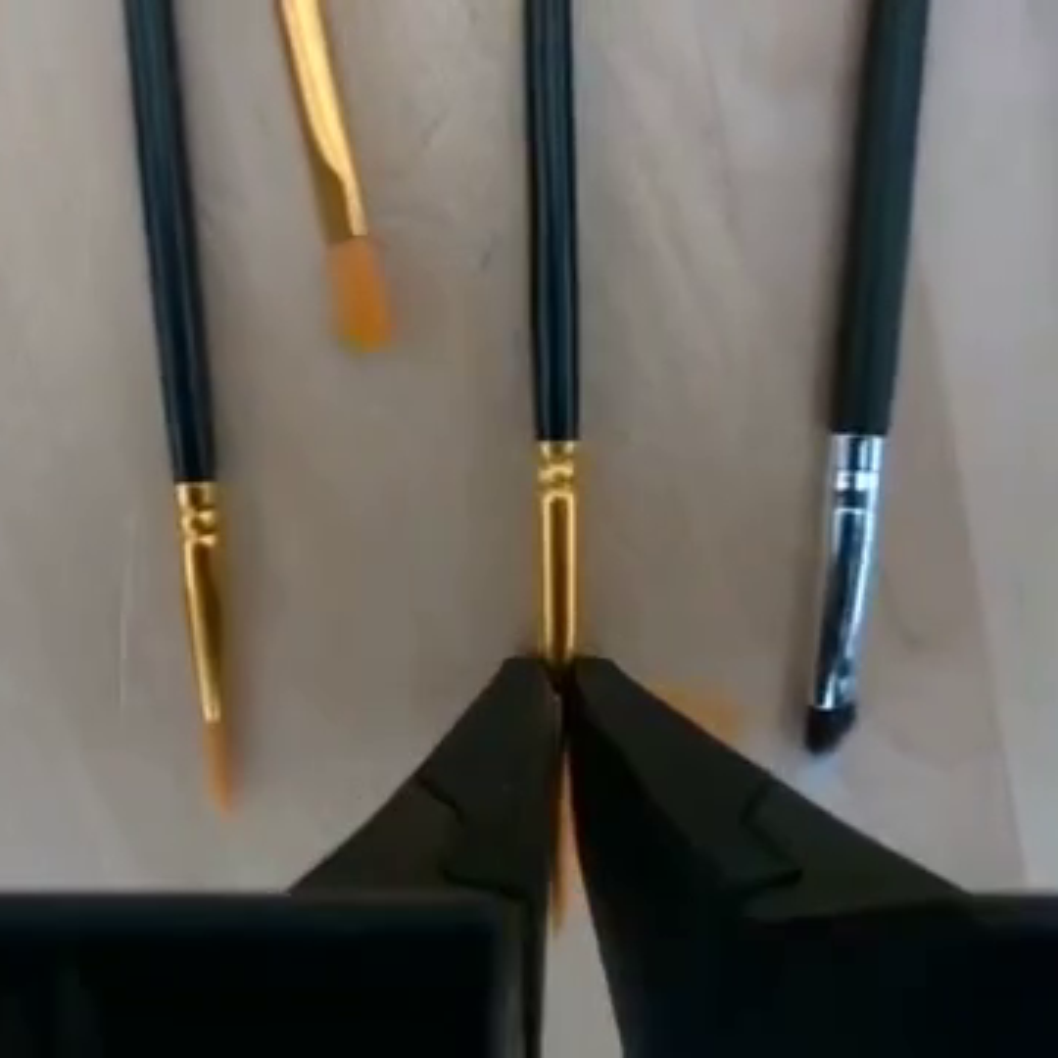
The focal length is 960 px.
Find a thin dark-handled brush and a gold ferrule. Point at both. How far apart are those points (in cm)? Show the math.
Thin dark-handled brush: pixel (856, 545), depth ~ 10.2 cm
Gold ferrule: pixel (556, 474), depth ~ 10.4 cm
Gap in the image plane ~ 3.3 cm
Depth gap = 10.4 - 10.2 = 0.2 cm
Total distance = sqrt(gap in the image plane**2 + depth gap**2) = sqrt(3.3**2 + 0.2**2) = 3.3 cm
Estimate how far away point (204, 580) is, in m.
0.108
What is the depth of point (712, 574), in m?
0.106
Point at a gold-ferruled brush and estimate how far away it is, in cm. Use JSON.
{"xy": [360, 307], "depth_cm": 10.1}
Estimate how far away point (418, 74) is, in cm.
9.6
